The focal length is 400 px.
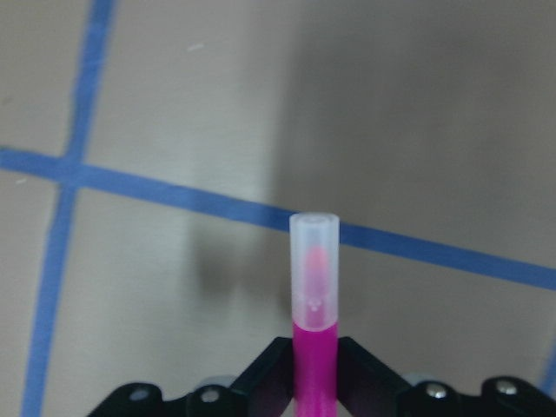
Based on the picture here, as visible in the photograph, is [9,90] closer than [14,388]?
Yes

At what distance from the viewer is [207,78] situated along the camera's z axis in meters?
0.170

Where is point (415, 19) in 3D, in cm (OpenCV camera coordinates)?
(5.6, -7.9, 16.8)

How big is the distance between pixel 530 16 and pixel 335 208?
0.376 ft

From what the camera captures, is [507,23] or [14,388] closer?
[507,23]

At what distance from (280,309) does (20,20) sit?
0.545 feet

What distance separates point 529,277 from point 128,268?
18.7 cm

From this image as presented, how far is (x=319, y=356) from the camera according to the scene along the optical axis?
13.4cm

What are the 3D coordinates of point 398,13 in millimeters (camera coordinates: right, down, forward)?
(49, -82, 167)

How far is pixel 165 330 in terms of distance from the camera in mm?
190

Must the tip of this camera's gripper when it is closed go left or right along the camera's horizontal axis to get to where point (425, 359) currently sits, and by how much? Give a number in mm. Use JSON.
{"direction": "right", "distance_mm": 58}

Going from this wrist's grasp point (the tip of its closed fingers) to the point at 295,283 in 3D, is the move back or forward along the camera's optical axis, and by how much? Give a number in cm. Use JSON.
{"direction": "back", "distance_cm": 2.2}

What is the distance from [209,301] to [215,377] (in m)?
0.039

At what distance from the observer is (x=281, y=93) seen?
17.2 cm

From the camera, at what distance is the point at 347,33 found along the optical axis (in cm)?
16.8

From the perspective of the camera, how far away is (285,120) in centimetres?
17.4

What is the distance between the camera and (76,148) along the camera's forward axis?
0.174 m

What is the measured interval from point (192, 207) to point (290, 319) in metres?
0.071

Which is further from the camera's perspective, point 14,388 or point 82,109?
point 14,388

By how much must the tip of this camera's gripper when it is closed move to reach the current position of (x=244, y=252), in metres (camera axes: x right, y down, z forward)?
(-0.029, -0.038, 0.024)

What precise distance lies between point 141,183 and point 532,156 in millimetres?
174

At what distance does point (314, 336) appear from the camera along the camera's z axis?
5.34 inches

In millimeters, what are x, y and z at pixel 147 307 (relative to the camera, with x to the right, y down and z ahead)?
(-62, 45, 187)

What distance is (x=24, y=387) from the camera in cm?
19.3

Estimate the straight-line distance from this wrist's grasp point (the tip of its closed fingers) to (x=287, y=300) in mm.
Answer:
34
